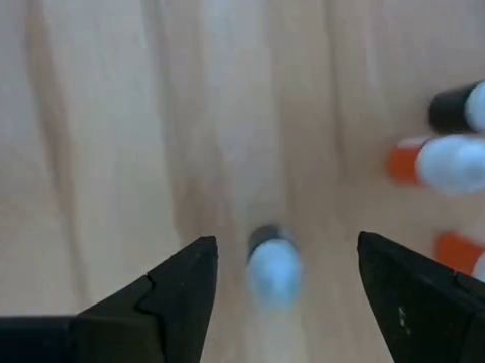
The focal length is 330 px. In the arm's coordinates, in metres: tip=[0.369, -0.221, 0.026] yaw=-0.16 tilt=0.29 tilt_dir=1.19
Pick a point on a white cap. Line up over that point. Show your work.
White cap: at (274, 264)
Spot straight below the gripper: (285, 241)
Gap right in the picture ≈ -0.005 m
Gap up in the picture ≈ -0.004 m
Picture right, in the arm's axes = (cos(yaw), sin(yaw)) = (cos(-0.16), sin(-0.16)) = (0.987, -0.159)
Picture up, in the arm's axes = (-sin(yaw), cos(yaw)) = (0.159, 0.987)
Move = gap right * picture right + gap up * picture up = -0.005 * (0.987, -0.159) + (-0.004) * (0.159, 0.987) = (-0.006, -0.003) m
Goal = tip + move = (0.369, -0.221) + (-0.006, -0.003) = (0.363, -0.224) m
Distance to move = sqrt((-0.006)^2 + (-0.003)^2) = 0.007 m
Lined up already (within 0.02 m)? 0.007 < 0.02, so yes
